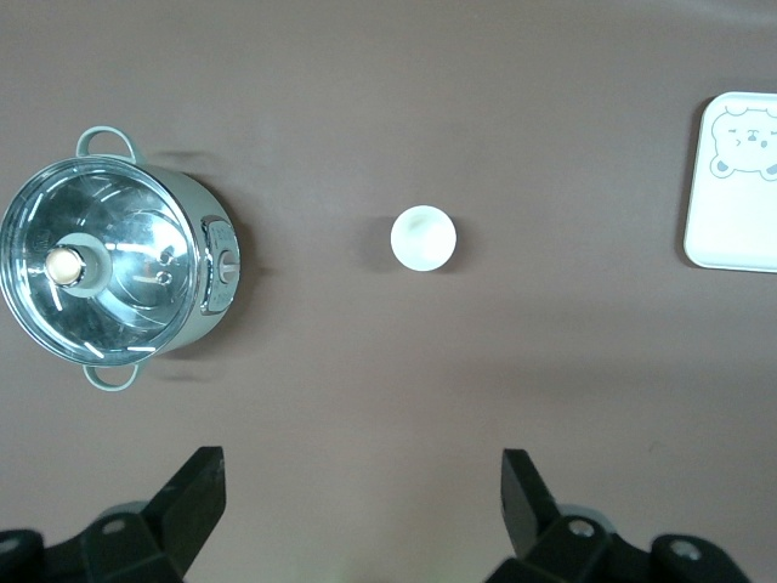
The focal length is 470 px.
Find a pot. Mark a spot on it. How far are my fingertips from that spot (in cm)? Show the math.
Where the fingertips would meet: at (362, 474), depth ≈ 16.4 cm
Pot: at (149, 225), depth ≈ 58.2 cm
Ahead = object depth − fingertip depth = 58.2 − 16.4 = 41.8 cm
Right of the fingertips ≈ -29.1 cm
Down from the fingertips ≈ -15.1 cm
Distance = √(ahead² + right² + down²) = √(41.8² + (-29.1)² + (-15.1)²) = 53.1 cm
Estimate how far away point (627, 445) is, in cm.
65.4
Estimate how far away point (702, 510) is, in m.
0.658
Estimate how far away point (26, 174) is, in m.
0.669
